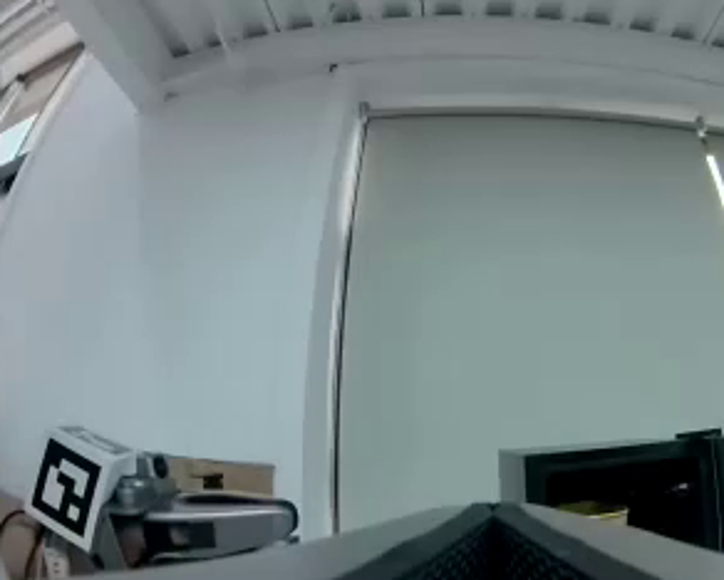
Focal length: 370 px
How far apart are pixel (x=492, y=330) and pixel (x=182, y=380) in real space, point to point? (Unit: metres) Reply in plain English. Pixel (x=492, y=330) and pixel (x=182, y=380) sit about 1.2 m from each other.
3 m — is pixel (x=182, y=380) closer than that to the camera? Yes.
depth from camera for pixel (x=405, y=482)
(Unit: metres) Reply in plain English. Pixel (x=405, y=482) lies at roughly 1.2 m from the camera.
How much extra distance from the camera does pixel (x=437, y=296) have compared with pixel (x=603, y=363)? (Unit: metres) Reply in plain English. How much farther pixel (x=437, y=296) is than pixel (x=603, y=363) from the camera: 0.3 m.
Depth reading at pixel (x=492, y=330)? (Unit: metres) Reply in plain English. The estimated depth of pixel (x=492, y=330) from the camera is 1.3 m.
